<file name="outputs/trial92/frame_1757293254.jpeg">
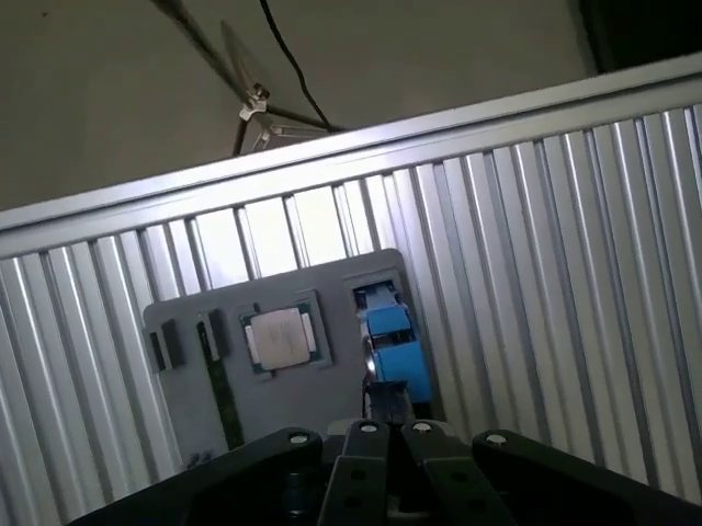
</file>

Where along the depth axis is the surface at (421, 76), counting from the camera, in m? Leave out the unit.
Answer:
1.100
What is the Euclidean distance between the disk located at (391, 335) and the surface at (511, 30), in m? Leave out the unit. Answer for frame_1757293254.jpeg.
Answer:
1.180
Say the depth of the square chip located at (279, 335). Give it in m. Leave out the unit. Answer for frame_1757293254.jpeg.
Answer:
0.318
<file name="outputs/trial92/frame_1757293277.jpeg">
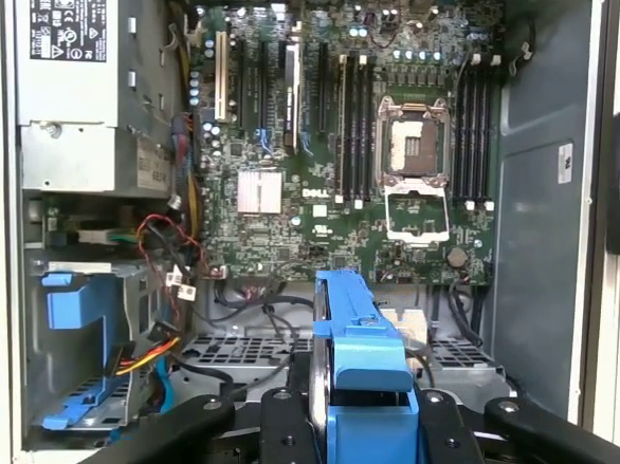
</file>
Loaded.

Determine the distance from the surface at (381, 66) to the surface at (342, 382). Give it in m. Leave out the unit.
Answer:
0.398
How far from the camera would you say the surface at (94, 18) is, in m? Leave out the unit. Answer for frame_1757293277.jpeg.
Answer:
0.278
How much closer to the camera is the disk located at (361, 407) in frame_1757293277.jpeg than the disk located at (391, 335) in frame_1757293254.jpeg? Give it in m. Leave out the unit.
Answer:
0.089
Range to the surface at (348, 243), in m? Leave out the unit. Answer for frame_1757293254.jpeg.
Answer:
0.337
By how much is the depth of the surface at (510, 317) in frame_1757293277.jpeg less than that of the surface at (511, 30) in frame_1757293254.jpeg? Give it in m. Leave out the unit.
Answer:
0.695
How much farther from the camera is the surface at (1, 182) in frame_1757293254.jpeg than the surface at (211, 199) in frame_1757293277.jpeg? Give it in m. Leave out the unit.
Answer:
0.698
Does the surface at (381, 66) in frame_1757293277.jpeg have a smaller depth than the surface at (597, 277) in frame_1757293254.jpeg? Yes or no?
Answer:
No.
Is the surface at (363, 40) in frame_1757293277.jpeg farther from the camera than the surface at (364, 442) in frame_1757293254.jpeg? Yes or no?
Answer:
Yes.
